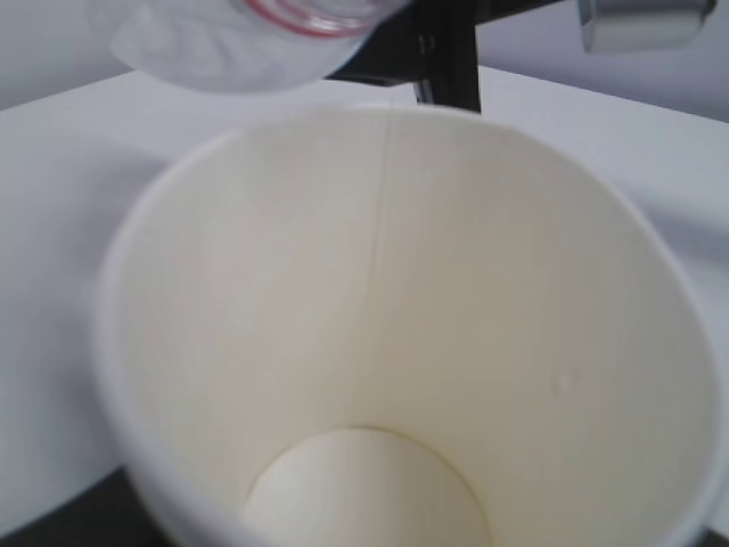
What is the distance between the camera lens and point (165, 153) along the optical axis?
352 millimetres

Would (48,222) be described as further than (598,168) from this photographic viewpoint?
No

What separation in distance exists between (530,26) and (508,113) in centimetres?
17.1

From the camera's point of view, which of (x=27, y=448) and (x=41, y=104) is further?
(x=41, y=104)

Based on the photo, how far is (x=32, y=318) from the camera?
0.733 ft

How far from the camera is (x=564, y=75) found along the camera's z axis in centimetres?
59.1

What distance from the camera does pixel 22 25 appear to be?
0.38 m

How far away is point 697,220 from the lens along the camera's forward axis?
1.143 ft

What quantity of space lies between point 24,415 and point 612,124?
1.527 ft

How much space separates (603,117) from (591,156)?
0.319 ft

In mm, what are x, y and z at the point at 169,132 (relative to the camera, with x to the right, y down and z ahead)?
(-131, -82, 378)

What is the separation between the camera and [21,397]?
0.630ft

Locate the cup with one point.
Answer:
[386,341]

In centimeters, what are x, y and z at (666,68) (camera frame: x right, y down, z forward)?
(28.8, -17.7, 54.0)

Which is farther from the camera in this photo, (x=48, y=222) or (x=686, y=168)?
(x=686, y=168)

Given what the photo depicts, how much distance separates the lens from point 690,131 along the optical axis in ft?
1.58

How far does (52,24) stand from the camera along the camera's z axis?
0.40 m

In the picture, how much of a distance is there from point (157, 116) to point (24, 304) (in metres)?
0.20
